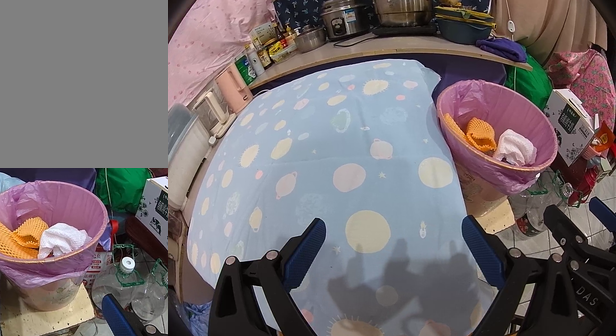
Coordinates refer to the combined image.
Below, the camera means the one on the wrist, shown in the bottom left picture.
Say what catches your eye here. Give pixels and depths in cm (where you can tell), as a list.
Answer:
- crumpled white paper towel (63,238): 28.9 cm
- bin stand clear plastic jugs (119,283)
- milk carton box (167,210): 58.4 cm
- low wooden stool (48,321): 37.9 cm
- pink liner (63,266): 21.3 cm

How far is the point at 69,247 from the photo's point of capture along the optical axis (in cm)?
29.0

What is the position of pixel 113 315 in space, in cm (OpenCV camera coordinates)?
(2.2, 4.1, 9.8)

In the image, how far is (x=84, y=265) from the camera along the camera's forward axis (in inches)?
9.98

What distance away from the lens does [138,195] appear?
68.4 cm

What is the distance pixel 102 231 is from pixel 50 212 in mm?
199

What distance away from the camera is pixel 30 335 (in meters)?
0.35

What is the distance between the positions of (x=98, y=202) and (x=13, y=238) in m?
0.19

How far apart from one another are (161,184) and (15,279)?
0.69 metres

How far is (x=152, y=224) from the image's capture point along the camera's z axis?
0.69 meters

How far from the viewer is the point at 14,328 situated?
13.68 inches

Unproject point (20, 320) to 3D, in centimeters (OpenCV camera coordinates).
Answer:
(-16.0, 18.5, 36.5)

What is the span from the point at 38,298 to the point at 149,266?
3.559ft

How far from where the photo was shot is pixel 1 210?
0.30m

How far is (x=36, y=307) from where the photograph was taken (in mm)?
380

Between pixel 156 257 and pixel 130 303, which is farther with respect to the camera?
pixel 130 303

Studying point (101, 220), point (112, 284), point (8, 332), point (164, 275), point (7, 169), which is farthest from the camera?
point (112, 284)

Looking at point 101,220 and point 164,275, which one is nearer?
point 101,220
